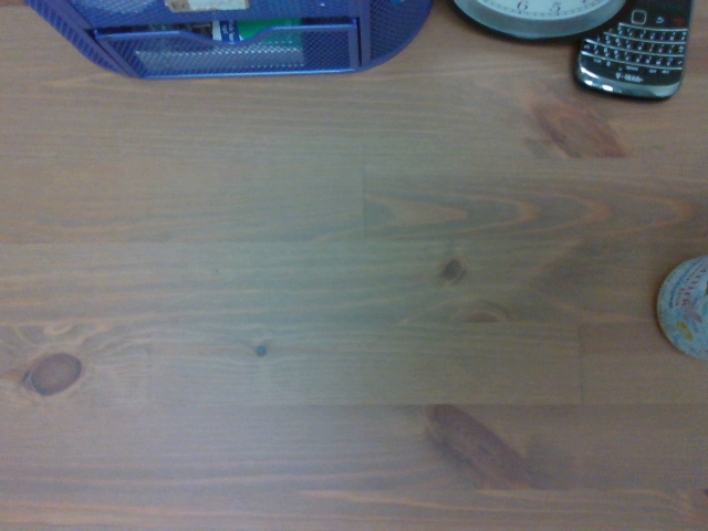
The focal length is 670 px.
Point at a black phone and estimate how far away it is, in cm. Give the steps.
Position in the image: (635, 60)
Endpoints: (587, 38), (684, 51)
Apparent span = √((684 − 587)² + (51 − 38)²) = 98 px
Physical span ≈ 5.3 cm
Distance from the camera = focal length × physical span / apparent span = 670 × 5.3 / 98 = 36.2 cm
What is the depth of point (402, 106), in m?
0.37
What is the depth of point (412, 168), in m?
0.37
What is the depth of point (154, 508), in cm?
36.5
